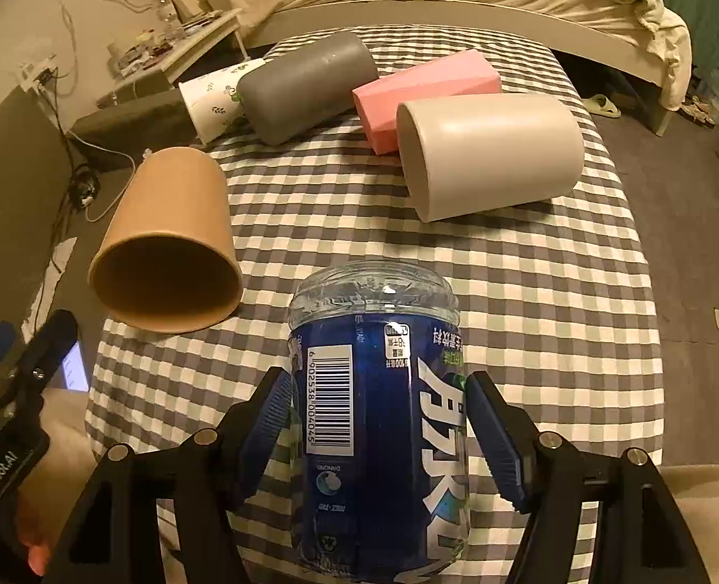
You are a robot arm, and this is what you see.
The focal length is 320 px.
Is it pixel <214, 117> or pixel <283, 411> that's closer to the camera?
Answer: pixel <283, 411>
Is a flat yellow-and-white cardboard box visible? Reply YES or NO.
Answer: NO
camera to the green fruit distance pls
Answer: green fruit not found
